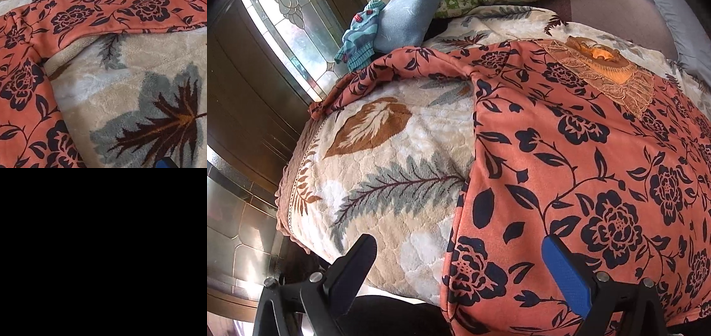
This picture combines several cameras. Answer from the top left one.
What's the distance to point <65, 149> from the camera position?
6.9 inches.
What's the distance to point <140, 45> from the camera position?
10.2 inches.
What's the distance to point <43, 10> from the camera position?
13.7 inches.
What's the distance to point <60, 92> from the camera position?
9.1 inches.
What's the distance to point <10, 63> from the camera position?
11.0 inches.
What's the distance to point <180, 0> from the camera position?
11.2 inches.
